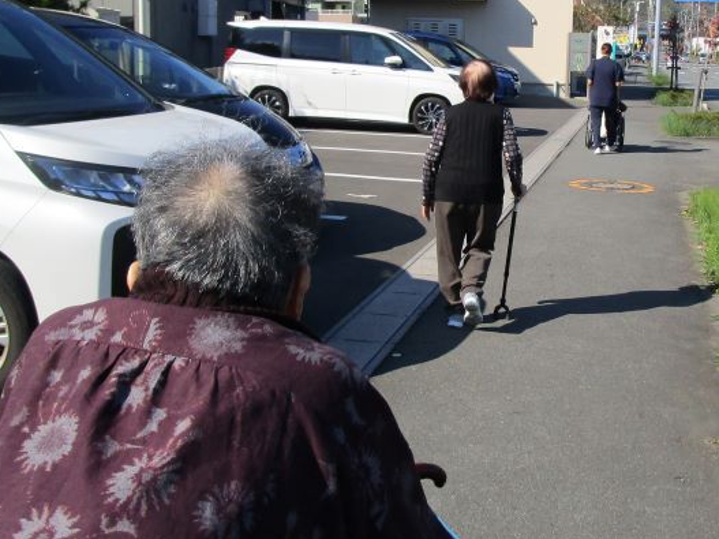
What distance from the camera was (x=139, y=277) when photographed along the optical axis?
175cm

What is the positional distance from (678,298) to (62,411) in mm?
6118

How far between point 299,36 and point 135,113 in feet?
42.6

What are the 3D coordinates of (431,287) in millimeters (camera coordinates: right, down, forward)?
(533, 126, 7246)

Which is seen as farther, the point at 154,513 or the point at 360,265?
the point at 360,265

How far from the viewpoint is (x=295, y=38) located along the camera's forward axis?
18385 millimetres

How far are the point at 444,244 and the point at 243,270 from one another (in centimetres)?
467

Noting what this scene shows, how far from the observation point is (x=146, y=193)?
1.78 metres

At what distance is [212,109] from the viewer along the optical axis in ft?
27.4

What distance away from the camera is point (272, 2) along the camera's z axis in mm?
28584

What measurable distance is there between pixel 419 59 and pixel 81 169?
542 inches

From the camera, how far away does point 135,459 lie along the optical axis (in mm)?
1493

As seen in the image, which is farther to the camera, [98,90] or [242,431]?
[98,90]

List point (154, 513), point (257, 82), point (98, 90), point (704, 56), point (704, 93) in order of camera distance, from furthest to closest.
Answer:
point (704, 93) → point (257, 82) → point (704, 56) → point (98, 90) → point (154, 513)

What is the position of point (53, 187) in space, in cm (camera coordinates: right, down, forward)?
(-139, -39, 472)

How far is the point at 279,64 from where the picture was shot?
18.3 metres

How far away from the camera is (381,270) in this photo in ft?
25.6

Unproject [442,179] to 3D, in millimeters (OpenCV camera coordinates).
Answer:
(524, -567, 6174)

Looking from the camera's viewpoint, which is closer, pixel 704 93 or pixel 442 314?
pixel 442 314

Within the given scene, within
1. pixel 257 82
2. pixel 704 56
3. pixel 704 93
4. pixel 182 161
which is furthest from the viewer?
pixel 704 93

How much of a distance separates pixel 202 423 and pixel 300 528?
0.21m

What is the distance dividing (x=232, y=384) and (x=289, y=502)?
0.63 ft

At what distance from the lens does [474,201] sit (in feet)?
20.2
